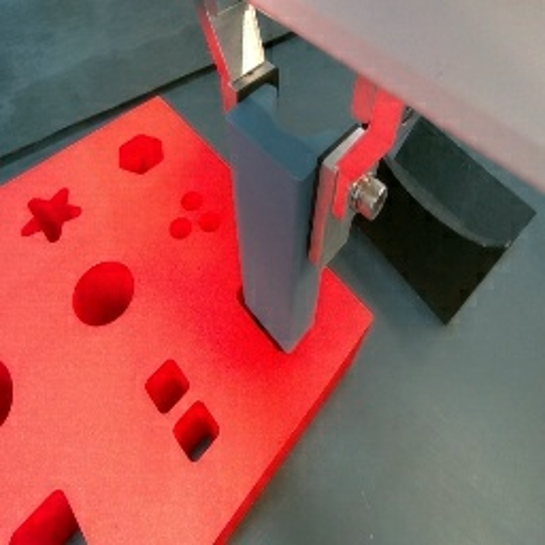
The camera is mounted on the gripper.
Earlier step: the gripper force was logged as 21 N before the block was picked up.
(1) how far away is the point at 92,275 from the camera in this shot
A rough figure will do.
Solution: 21 centimeters.
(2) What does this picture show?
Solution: A gripper holds a blue-grey block at a red board with cutouts of various shapes.
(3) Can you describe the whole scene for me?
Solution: A two-fingered gripper holds a tall blue-grey block over a red board that has holes shaped like a star, a hexagon, an oval and more. A black block with a curved notch sits nearby on a dull grey-green surface. Part of a pale, smooth object covers the upper right corner.
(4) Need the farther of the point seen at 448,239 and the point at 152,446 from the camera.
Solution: The point seen at 448,239.
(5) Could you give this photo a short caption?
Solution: Gripper holding a block at a red board
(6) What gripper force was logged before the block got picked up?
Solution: The logged gripper force was 21 N.
